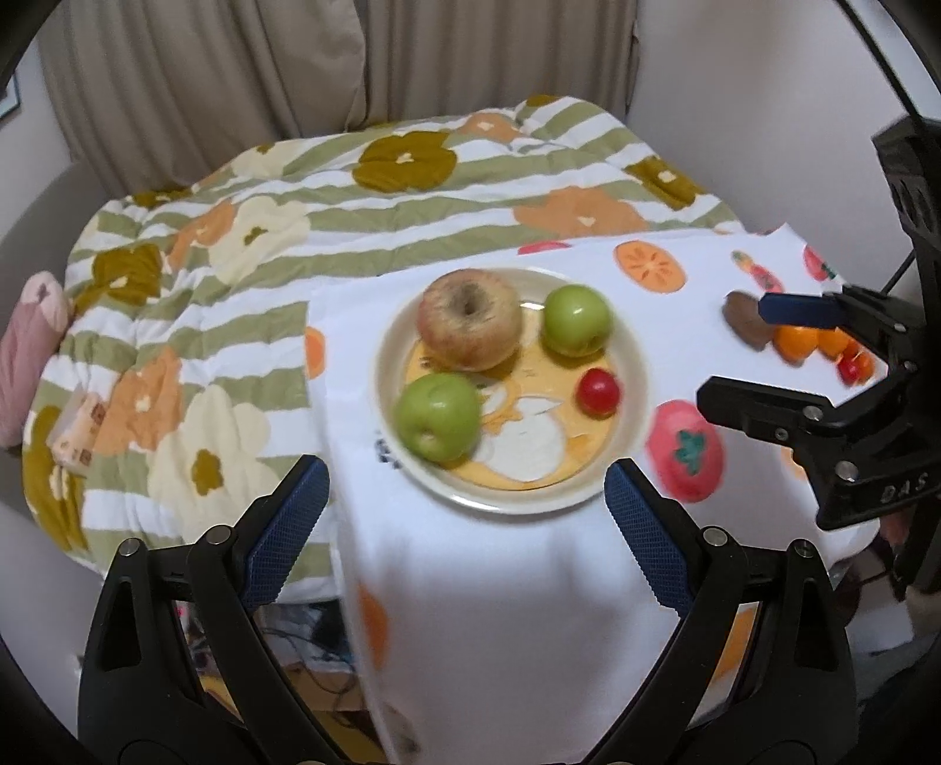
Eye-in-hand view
Would the green apple located at [436, 415] need a longer hook than the orange located at [651, 266] to pull it in to the camera?
(A) no (B) yes
A
Which horizontal direction in the image must a gripper holding the green apple located at [436, 415] go to deliver it to the small red fruit located at [599, 391], left or right?
(A) right (B) left
A
If the photo were rotated 90 degrees clockwise, which would be further right: the green apple located at [436, 415] or the orange located at [651, 266]?
(A) the green apple (B) the orange
B
Would pulling the green apple located at [436, 415] toward the small red fruit located at [599, 391] mean dragging it to the left in the image?
(A) yes (B) no
B
If y coordinates were measured upward from the bottom edge of the photo, which of the orange located at [651, 266] or the small red fruit located at [599, 391] would have the smaller y?
(A) the small red fruit (B) the orange
A
